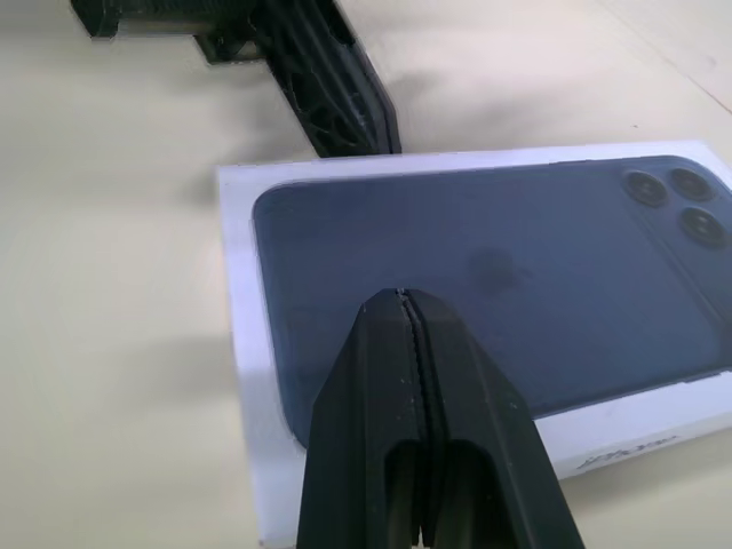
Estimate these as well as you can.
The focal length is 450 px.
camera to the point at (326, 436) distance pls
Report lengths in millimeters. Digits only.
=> 62
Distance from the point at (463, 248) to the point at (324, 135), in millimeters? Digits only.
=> 64
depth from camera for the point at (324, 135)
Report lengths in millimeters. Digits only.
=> 151
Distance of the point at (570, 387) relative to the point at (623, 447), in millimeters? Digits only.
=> 19
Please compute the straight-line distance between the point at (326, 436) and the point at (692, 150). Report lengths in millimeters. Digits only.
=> 179
